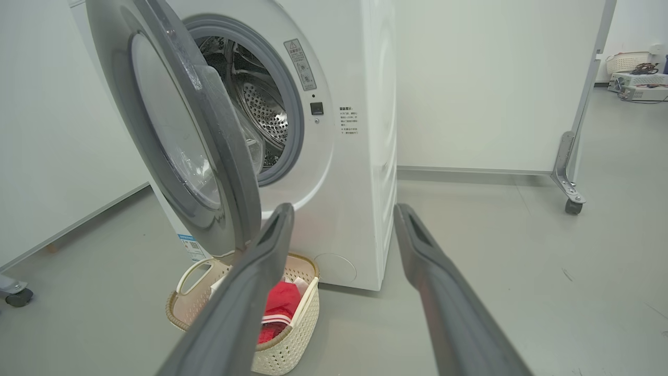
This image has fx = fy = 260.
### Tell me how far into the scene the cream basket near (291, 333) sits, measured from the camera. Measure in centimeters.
46.2 centimetres

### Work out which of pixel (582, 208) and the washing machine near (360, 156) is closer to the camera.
the washing machine near (360, 156)

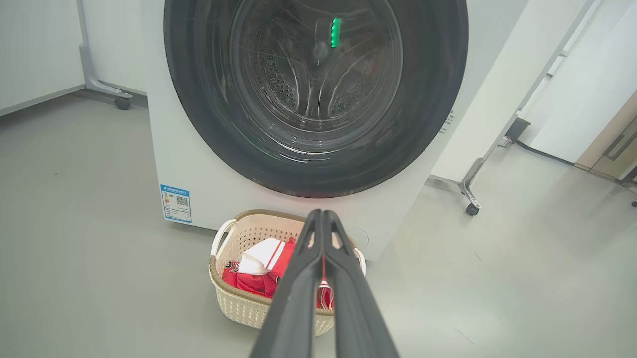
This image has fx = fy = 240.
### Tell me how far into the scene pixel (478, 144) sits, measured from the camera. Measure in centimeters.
111.1 centimetres

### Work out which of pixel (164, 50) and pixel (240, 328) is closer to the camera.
pixel (164, 50)

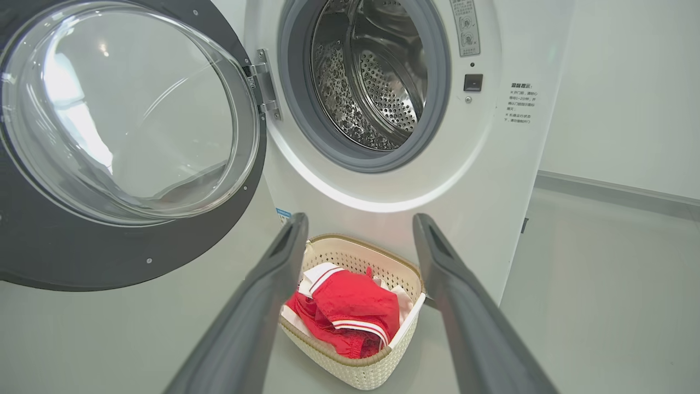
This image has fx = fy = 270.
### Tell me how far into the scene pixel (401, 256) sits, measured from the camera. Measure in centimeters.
55.6 centimetres

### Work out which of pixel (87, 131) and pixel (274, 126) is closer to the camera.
pixel (87, 131)

